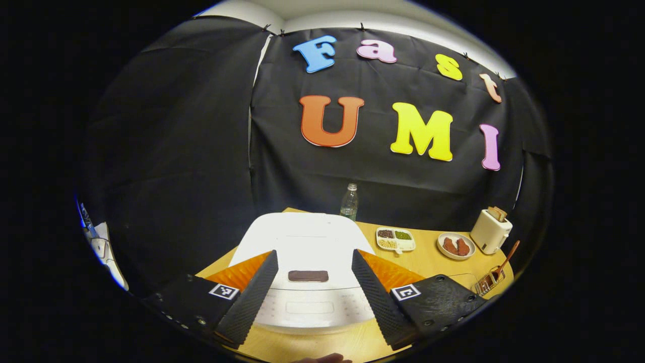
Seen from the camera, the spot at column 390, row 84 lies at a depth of 59 cm.
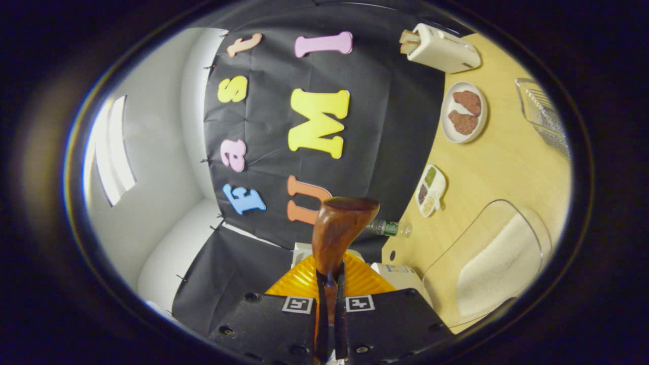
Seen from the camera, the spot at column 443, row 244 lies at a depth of 33 cm.
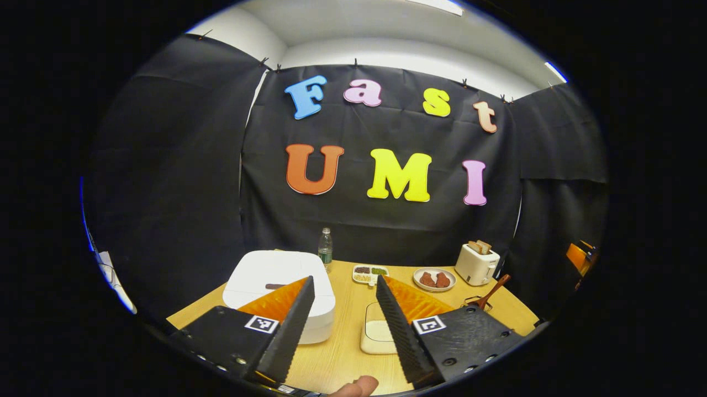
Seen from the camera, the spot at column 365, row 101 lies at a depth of 84 cm.
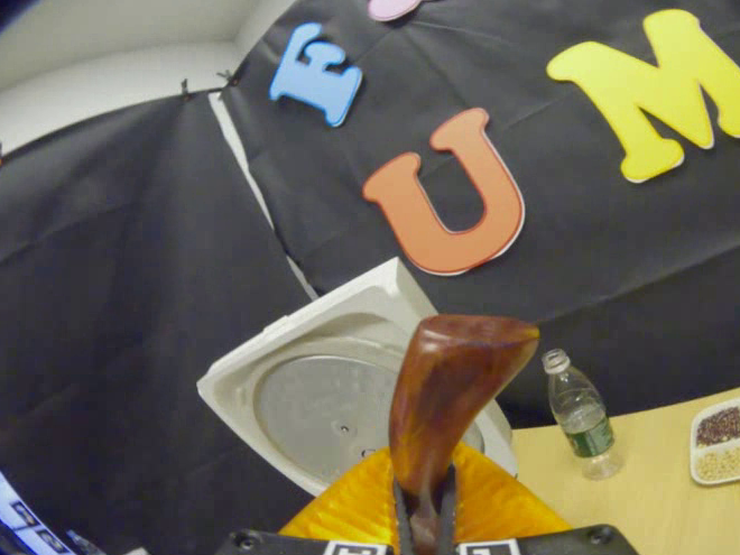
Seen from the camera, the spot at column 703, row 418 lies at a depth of 28 cm.
